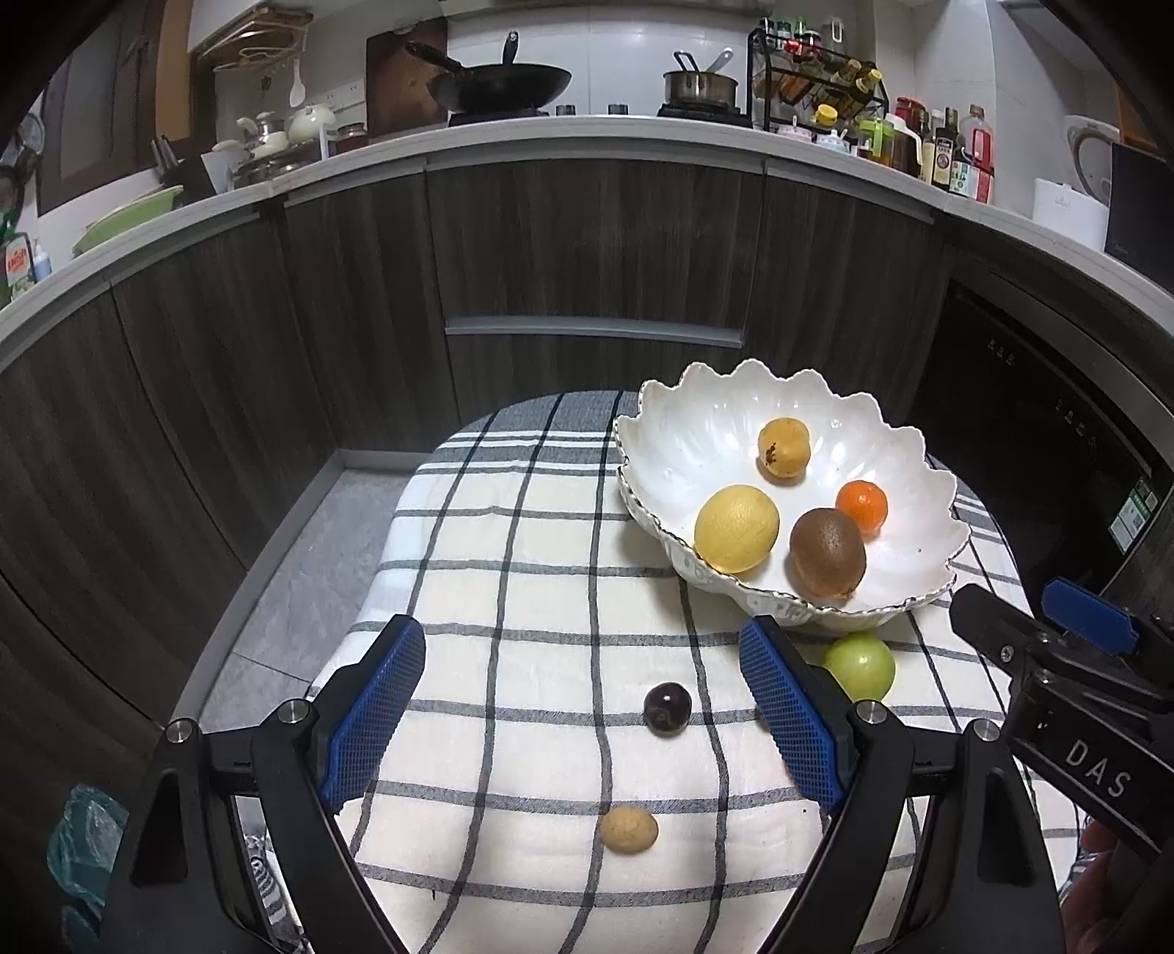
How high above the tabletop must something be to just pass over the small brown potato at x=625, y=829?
2.4 cm.
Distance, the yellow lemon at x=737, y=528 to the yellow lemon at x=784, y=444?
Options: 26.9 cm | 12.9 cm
12.9 cm
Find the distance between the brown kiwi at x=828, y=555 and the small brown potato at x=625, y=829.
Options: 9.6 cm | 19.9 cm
19.9 cm
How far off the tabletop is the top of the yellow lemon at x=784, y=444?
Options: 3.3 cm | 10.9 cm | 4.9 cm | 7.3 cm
4.9 cm
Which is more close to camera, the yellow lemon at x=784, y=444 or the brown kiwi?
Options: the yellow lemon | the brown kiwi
the brown kiwi
